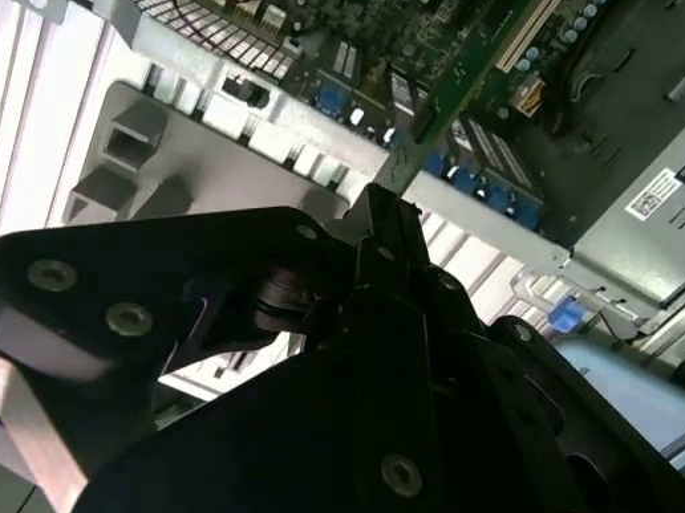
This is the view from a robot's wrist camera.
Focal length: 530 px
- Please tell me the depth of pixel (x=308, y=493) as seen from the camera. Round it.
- 6 centimeters or so.
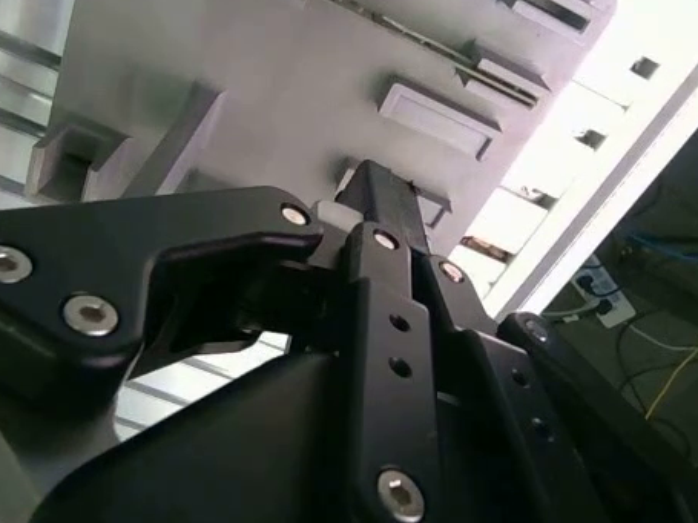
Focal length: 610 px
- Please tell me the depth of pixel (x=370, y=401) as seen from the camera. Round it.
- 8 centimeters or so.
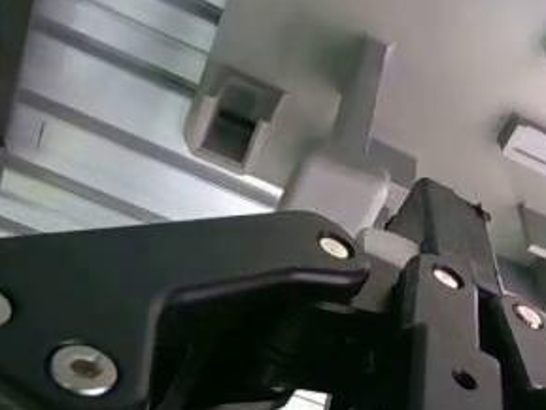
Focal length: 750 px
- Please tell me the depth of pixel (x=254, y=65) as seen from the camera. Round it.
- 36 centimeters or so.
